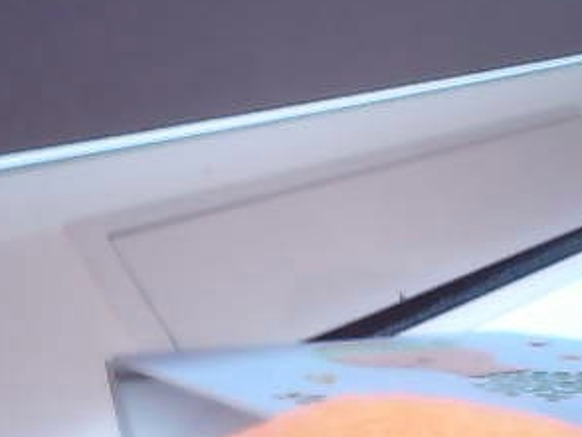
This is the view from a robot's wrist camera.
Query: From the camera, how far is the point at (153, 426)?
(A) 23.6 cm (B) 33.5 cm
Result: B
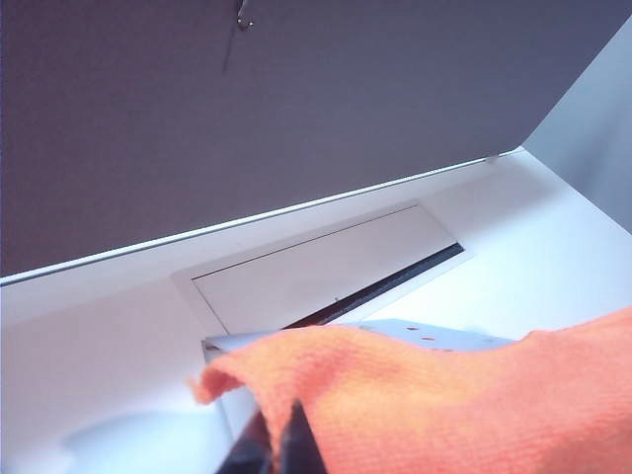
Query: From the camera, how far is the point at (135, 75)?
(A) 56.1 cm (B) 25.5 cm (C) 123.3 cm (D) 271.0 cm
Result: B
